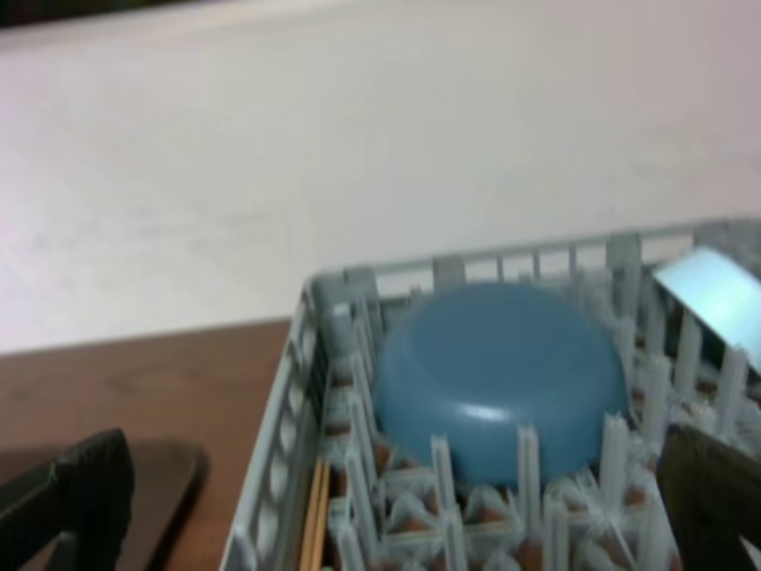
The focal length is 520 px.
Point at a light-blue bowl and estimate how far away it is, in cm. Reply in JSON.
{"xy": [500, 362], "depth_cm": 36.1}
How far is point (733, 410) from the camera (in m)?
0.36
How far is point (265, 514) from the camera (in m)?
0.30
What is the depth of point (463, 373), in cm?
35.7
